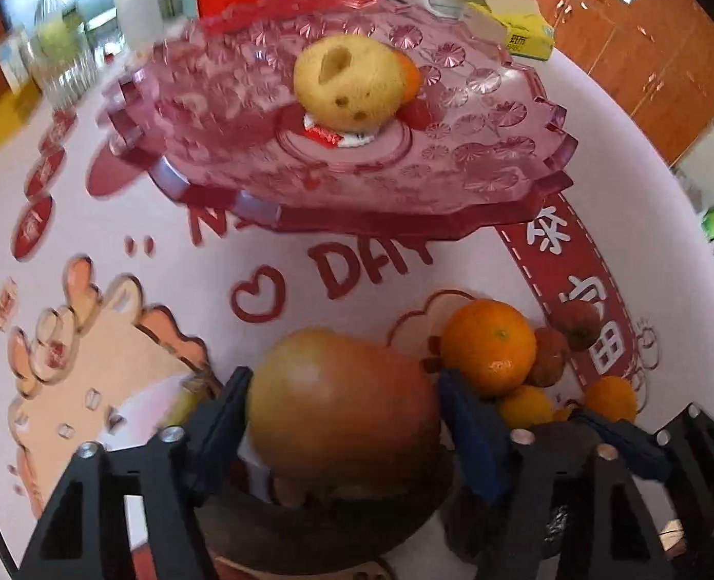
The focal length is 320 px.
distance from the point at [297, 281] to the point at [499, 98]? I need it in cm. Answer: approx 19.2 cm
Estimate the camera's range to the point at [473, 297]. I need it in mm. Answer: The depth is 168 mm.
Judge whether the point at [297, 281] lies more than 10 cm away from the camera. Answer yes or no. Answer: yes
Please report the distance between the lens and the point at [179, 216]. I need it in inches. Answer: Around 6.5 in.
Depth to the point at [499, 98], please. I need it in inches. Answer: I'd estimate 7.2 in.
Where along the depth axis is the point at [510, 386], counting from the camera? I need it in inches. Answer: Estimated at 4.9 in.
